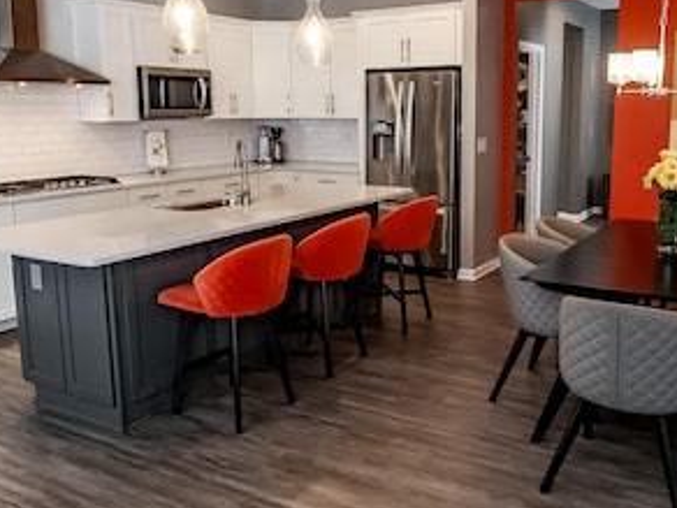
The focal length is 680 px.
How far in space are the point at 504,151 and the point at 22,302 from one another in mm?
4144

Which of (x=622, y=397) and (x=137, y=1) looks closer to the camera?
(x=622, y=397)

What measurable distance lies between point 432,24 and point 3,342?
3962mm

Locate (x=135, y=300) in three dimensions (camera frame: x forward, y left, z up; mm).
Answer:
(3269, 931, -204)

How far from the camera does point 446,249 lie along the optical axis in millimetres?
5813

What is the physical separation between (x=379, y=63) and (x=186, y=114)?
1.74 meters

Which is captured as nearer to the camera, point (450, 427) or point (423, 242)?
point (450, 427)

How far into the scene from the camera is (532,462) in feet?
9.54

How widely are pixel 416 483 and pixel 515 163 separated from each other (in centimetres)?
427

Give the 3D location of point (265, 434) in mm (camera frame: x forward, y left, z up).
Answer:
(3252, 325, -828)

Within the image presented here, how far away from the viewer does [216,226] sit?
3.53m

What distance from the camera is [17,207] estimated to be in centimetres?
463

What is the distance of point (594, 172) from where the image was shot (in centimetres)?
910

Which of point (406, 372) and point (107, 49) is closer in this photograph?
point (406, 372)

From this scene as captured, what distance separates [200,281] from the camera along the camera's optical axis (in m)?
3.05

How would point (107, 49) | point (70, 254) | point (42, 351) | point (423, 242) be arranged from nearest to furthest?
point (70, 254), point (42, 351), point (423, 242), point (107, 49)

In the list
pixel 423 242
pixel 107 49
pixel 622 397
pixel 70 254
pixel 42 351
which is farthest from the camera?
pixel 107 49

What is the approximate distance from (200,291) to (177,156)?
12.0 feet

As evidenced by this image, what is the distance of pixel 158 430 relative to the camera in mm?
3336

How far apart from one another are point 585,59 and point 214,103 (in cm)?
493

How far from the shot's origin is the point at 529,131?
694cm

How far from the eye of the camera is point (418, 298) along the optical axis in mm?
5387

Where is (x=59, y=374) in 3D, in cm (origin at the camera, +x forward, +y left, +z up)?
(347, 134, -57)
